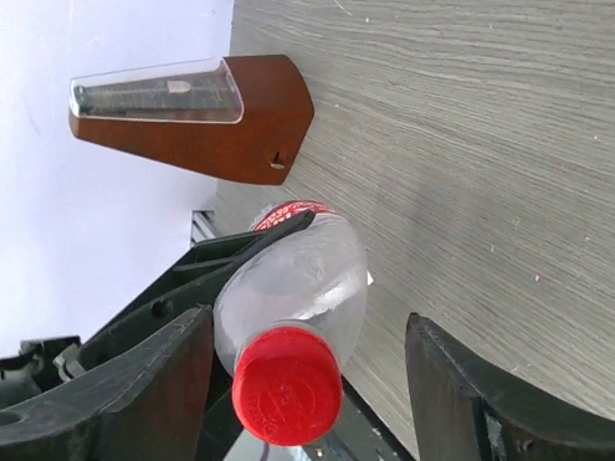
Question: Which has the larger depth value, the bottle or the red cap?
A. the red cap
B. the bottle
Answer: B

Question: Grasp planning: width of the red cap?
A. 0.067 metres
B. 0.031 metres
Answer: B

